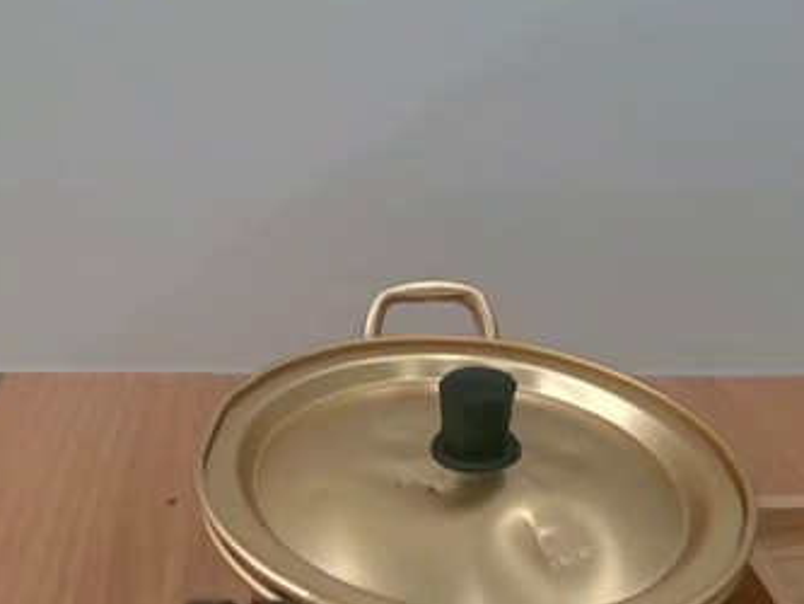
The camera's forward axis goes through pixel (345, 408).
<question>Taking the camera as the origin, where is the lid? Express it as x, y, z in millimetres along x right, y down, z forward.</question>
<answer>2, 22, 278</answer>
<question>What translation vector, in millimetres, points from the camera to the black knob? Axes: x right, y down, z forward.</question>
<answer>38, 3, 276</answer>
